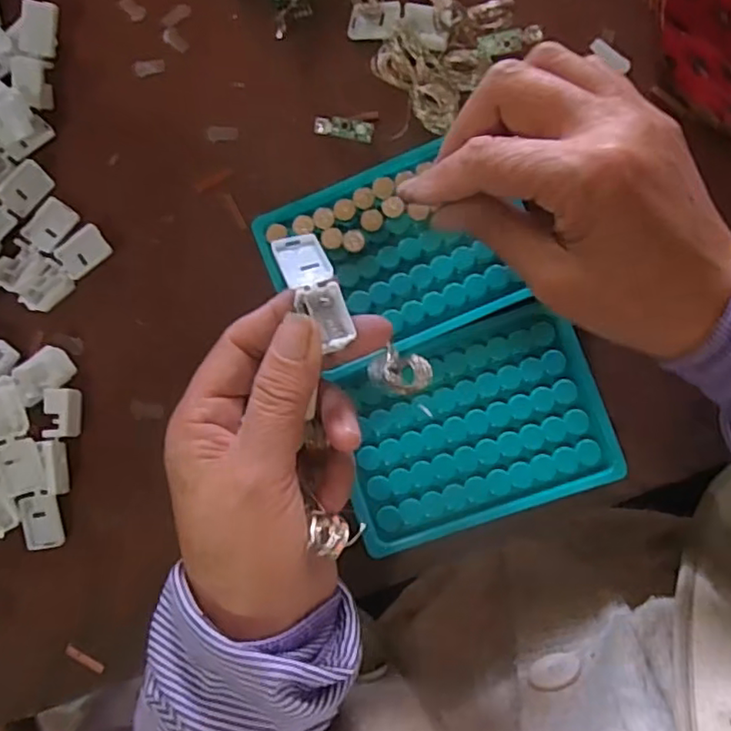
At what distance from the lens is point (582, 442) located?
0.300 metres

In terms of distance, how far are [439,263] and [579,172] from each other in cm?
11.4

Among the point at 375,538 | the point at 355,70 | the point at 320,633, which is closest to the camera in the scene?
the point at 320,633

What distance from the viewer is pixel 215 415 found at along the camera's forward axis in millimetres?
243

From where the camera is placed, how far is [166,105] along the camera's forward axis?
0.345 metres

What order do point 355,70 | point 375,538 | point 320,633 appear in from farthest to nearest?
point 355,70, point 375,538, point 320,633

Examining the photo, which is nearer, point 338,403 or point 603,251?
point 603,251

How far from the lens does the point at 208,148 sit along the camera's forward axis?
0.339 metres

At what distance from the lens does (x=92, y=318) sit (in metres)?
0.338

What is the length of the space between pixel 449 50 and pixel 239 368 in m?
0.213

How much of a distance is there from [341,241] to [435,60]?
4.48 inches

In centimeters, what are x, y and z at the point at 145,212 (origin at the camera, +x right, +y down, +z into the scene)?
(-12.1, -8.4, 33.3)

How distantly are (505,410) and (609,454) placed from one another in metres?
0.053

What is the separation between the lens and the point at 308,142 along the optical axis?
0.330 m

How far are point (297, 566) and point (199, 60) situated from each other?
287mm

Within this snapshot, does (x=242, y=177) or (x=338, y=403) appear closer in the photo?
(x=338, y=403)

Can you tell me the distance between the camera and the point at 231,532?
217 mm

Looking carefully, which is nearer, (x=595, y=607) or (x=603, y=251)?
(x=603, y=251)

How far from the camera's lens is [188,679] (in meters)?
0.218

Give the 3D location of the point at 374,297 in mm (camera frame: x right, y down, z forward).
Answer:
(5, -35, 311)

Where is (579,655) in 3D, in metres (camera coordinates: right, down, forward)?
(0.104, 0.141, 0.294)

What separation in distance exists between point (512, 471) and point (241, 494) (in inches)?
5.74

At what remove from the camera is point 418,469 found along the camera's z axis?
308 millimetres
